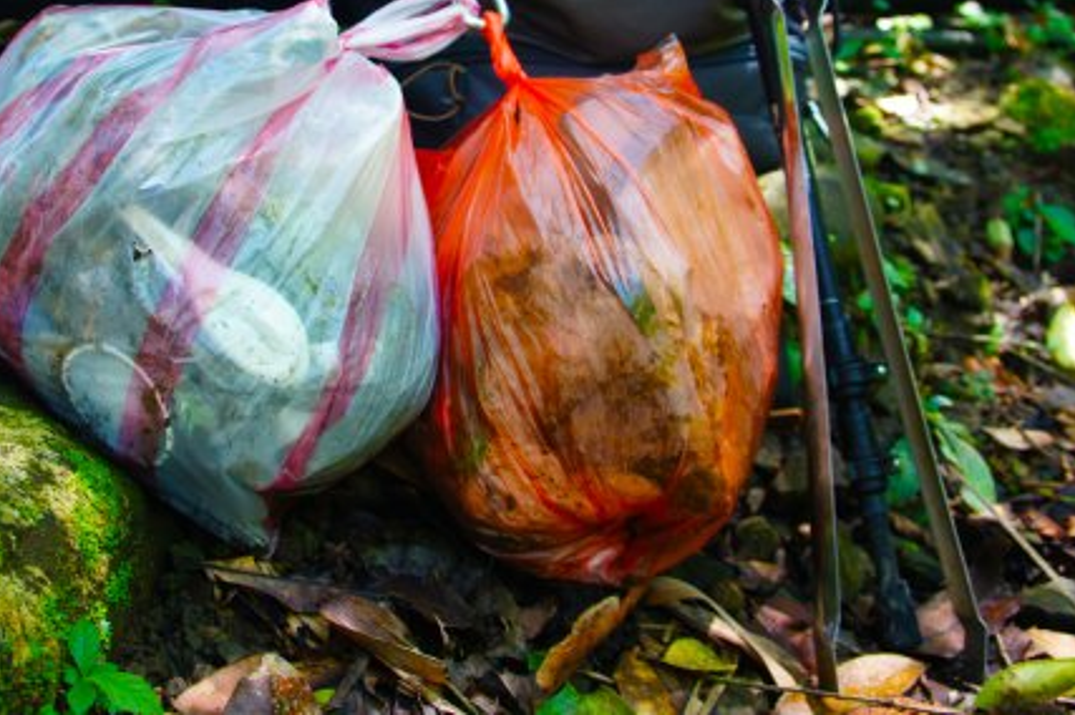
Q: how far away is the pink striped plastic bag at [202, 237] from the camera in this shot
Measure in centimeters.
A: Around 100.9 cm.
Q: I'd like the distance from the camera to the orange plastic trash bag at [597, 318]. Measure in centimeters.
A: Around 106.4 cm.
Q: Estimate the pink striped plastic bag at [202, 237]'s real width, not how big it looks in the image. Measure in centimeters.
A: Around 33.0 cm.
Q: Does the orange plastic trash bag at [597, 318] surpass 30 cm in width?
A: No.
